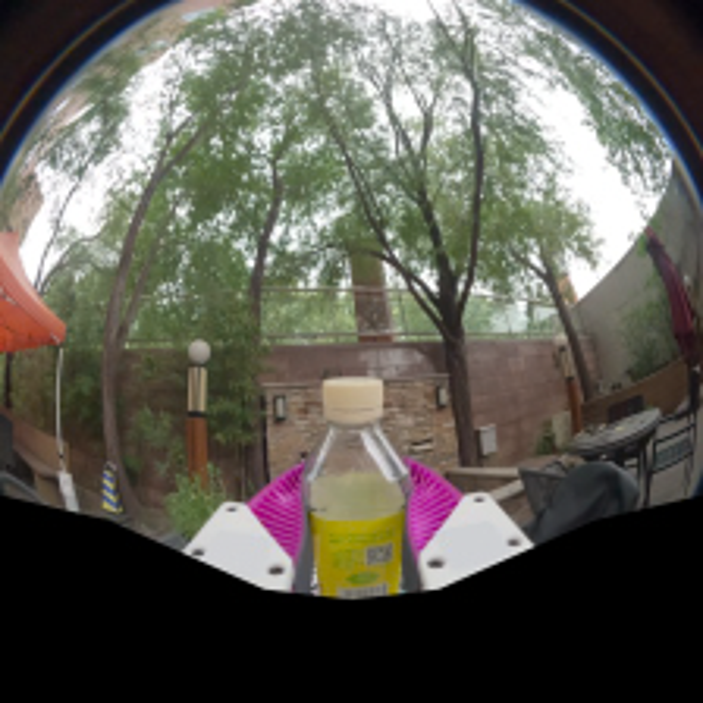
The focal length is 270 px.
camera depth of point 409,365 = 392 centimetres.
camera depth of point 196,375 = 303 centimetres.
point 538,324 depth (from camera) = 406 centimetres.
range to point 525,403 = 382 centimetres.
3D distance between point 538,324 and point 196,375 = 542 centimetres.
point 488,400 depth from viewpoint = 373 centimetres.
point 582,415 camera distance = 317 centimetres.
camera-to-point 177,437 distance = 289 centimetres.
